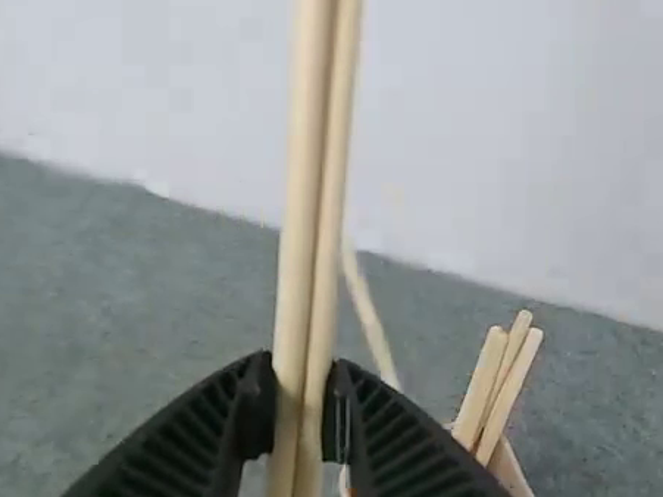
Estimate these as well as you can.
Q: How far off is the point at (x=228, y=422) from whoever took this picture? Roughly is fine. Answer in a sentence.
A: I'd estimate 0.11 m.
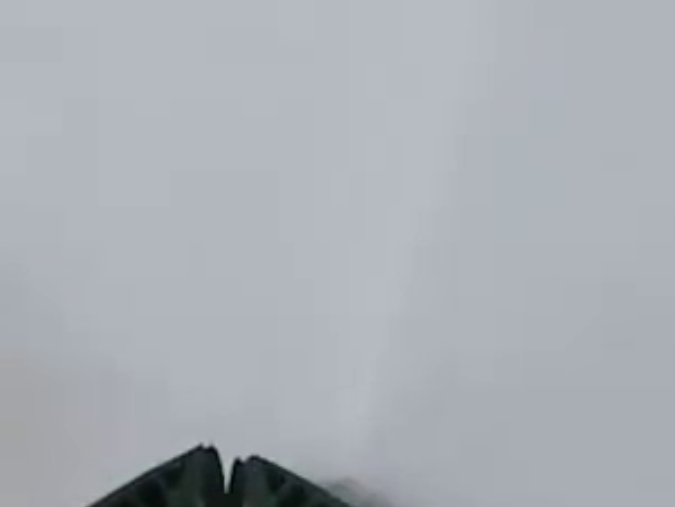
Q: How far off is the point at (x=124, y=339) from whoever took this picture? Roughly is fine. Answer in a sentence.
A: I'd estimate 0.42 m.
